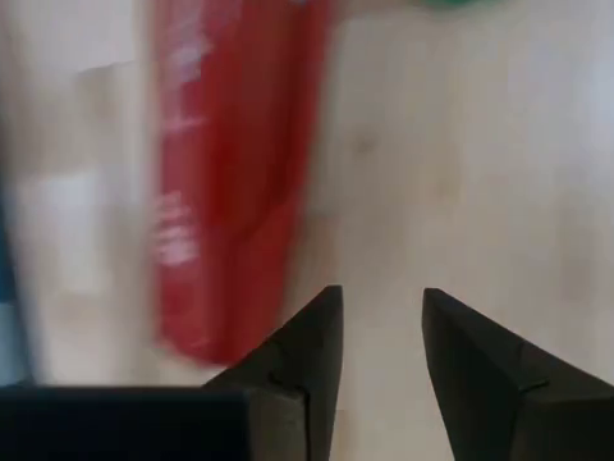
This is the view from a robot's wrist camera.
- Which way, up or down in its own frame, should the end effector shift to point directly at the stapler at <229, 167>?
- You'd move up.
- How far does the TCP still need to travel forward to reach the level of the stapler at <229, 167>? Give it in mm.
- Looks like 36 millimeters.
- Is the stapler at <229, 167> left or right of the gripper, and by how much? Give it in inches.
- I'd say 1.9 inches to the left.
